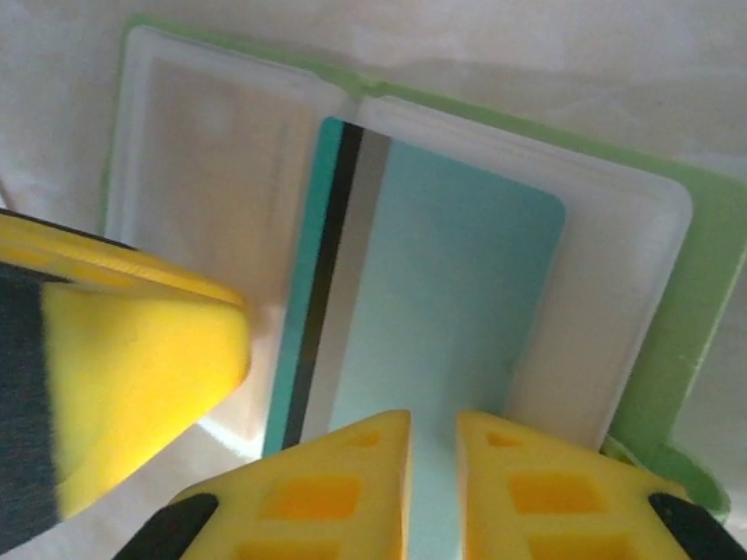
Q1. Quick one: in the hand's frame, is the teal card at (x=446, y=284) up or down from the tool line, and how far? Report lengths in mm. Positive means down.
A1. -20

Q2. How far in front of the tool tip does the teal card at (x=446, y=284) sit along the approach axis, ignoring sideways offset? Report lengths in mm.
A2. 18

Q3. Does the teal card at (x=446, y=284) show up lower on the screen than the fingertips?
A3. no

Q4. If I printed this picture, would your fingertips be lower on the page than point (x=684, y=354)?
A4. yes

